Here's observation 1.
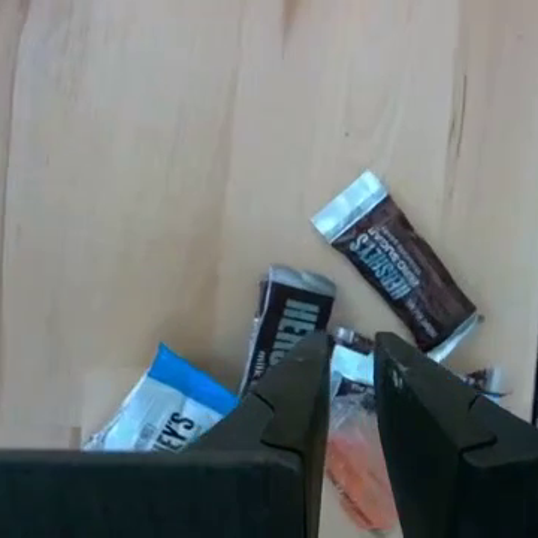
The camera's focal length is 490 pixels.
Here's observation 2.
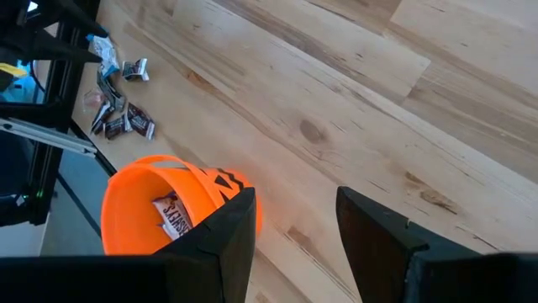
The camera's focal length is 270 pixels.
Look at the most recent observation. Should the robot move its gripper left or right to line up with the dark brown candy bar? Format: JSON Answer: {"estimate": "left"}
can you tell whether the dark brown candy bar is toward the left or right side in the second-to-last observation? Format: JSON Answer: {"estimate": "right"}
